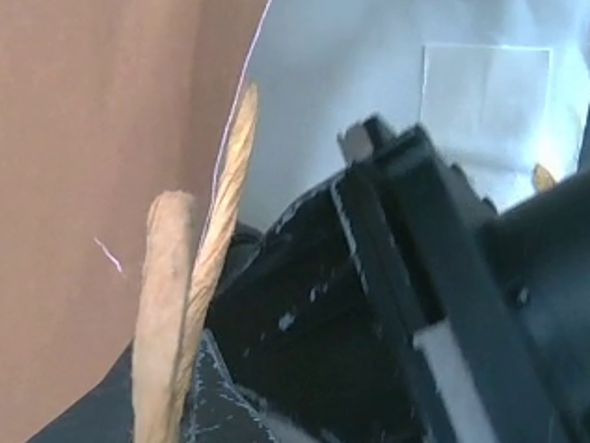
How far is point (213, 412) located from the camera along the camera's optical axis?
0.315 ft

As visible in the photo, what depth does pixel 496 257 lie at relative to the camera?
14.4cm

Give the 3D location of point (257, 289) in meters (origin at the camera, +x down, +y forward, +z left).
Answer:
(0.018, 0.191, 0.010)

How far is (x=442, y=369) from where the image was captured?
0.134 meters

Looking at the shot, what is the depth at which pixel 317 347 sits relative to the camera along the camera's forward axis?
0.176 metres

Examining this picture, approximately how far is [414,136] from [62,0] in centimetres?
9.3

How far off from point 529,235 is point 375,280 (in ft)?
0.100

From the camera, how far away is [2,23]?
0.186m

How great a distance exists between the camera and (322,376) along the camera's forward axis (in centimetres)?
17.3

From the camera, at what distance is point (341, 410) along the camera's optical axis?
0.547 ft

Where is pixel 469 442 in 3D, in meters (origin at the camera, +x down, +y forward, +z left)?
(0.038, 0.128, -0.030)

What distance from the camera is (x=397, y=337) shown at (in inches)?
5.64

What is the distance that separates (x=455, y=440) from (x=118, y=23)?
0.366 feet

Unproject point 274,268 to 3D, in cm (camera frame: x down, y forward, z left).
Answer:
(1.2, 18.8, 0.6)

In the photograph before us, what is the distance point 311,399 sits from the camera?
17.3 centimetres
